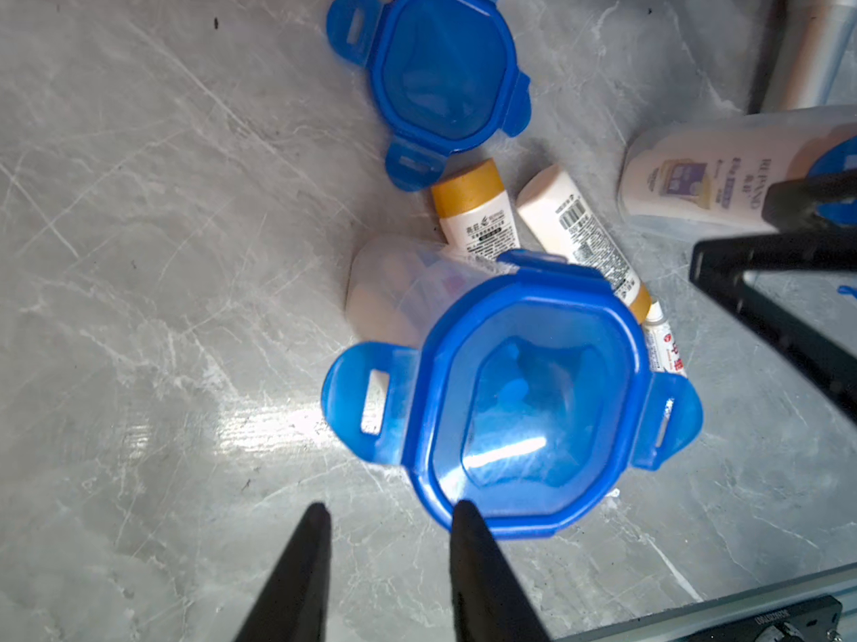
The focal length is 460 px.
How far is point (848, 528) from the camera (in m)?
0.47
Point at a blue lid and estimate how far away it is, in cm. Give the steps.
Pixel: (432, 45)
Opposite edges: (373, 95), (510, 34)
Apparent size = √((510 − 373)² + (95 − 34)²) = 150 px
Physical size ≈ 8.5 cm
Distance from the camera = focal length × physical size ÷ apparent size = 460 × 8.5 ÷ 150 = 26.1 cm
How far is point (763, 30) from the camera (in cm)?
31.9
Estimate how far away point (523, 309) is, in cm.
13.3
